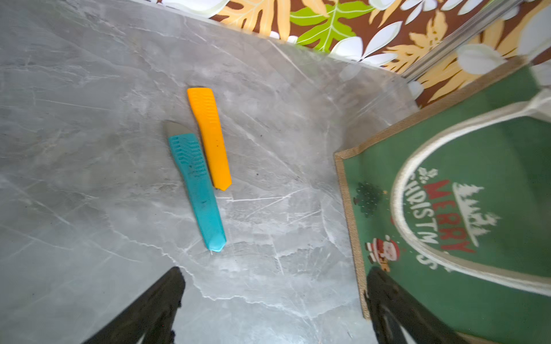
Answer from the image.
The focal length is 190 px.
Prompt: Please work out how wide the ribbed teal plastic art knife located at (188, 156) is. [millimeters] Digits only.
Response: 28

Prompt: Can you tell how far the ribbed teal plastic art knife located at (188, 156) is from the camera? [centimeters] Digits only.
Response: 23.7

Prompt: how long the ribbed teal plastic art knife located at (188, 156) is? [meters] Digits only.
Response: 0.162

